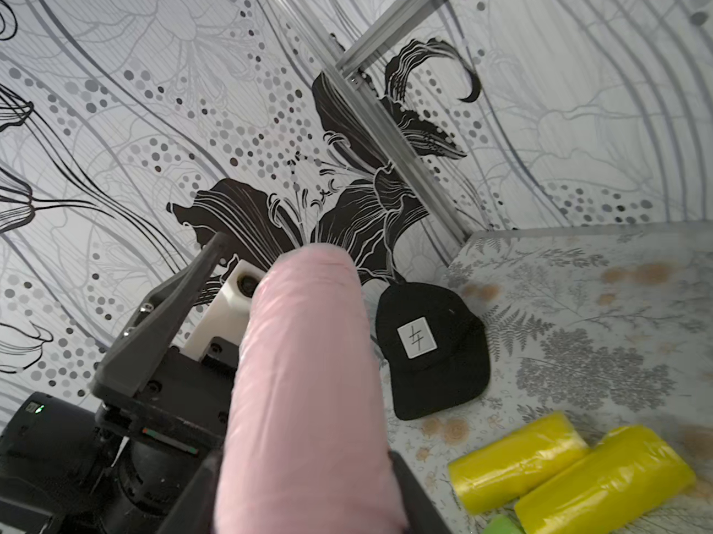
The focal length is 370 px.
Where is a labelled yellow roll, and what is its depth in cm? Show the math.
Pixel: (497, 472)
Opposite edges: (456, 493), (578, 433)
Size in the image = sqrt((578 - 456)^2 + (493 - 433)^2) = 136 px
Physical size ≈ 13.3 cm
Depth = focal length * physical size / size in the image = 370 * 13.3 / 136 = 36.2 cm
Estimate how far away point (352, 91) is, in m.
0.721
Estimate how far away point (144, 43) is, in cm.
60.3
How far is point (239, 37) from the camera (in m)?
0.659
